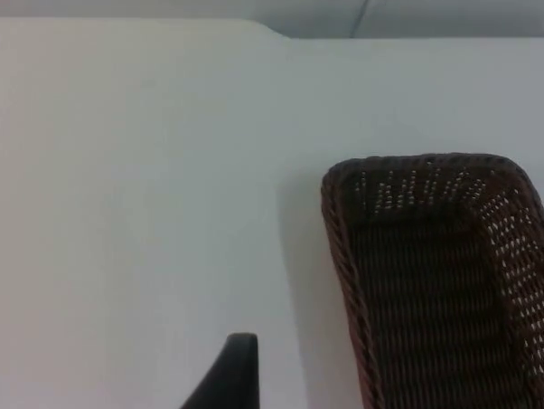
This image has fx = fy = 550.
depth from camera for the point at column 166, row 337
16.0in

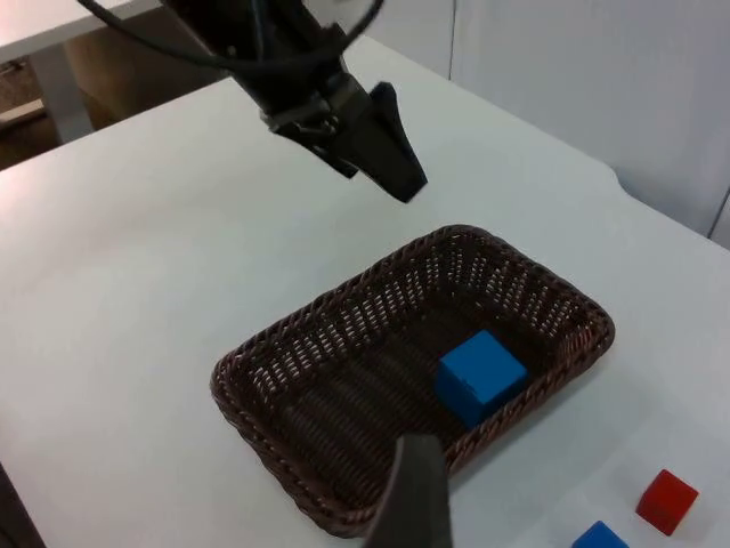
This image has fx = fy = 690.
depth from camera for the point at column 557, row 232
29.9in

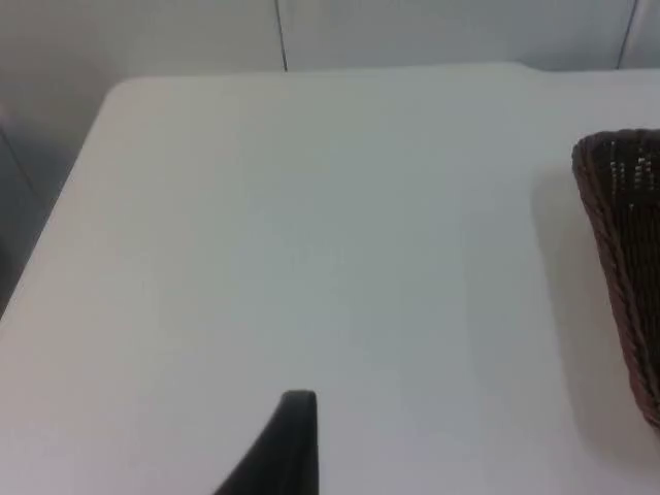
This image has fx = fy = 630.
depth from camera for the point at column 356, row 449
14.5in

